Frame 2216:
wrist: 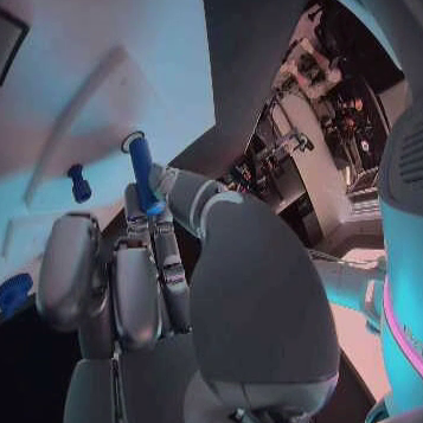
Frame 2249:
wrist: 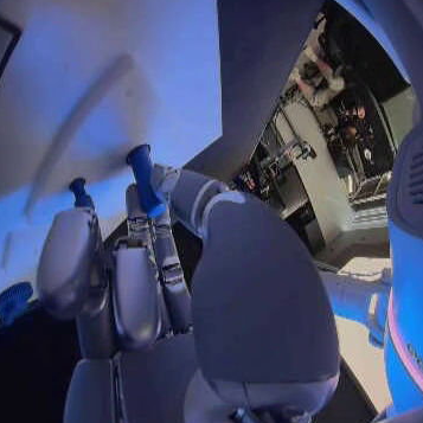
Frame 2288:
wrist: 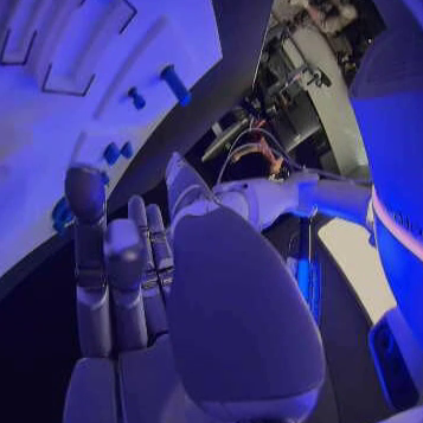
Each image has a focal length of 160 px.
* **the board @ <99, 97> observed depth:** 12.3 centimeters
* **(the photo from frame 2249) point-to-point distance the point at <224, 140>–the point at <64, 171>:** 21.8 centimeters
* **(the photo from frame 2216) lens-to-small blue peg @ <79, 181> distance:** 8.8 centimeters
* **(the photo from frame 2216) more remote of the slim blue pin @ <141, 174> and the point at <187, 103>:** the point at <187, 103>
